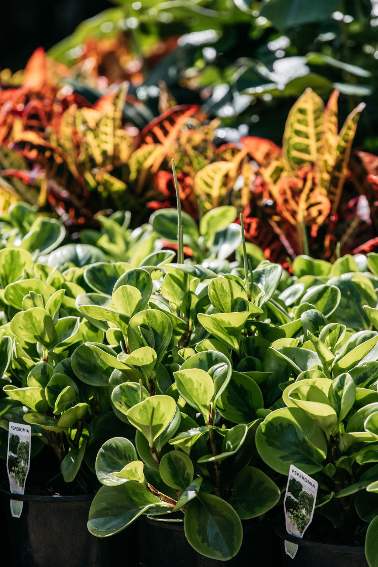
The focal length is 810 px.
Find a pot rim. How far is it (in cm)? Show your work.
Location: (316, 543)
Edge pixels: (274, 529), (364, 554)
Apparent size = √((364 - 274)² + (554 - 529)²) = 93 px
Physical size ≈ 9.1 cm
Depth = focal length × physical size / apparent size = 810 × 9.1 / 93 = 79.3 cm
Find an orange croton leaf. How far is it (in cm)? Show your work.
Location: (166, 130)
Edge pixels: (151, 172), (186, 104)
Apparent size = √((186 - 151)² + (172 - 104)²) = 76 px
Physical size ≈ 14.1 cm
Depth = focal length × physical size / apparent size = 810 × 14.1 / 76 = 150.3 cm
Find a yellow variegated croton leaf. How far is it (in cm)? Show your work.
Location: (306, 166)
Edge pixels: (295, 251), (320, 98)
Apparent size = √((320 - 295)² + (251 - 98)²) = 155 px
Physical size ≈ 24.7 cm
Depth = focal length × physical size / apparent size = 810 × 24.7 / 155 = 129.1 cm
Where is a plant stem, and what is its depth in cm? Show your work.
Location: (178, 219)
Edge pixels: (173, 160), (182, 262)
Apparent size = √((182 - 173)² + (262 - 160)²) = 102 px
Physical size ≈ 11.3 cm
Depth = focal length × physical size / apparent size = 810 × 11.3 / 102 = 89.7 cm
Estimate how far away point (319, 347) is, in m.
0.834
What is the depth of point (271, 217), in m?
1.267
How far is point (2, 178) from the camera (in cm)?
146.5
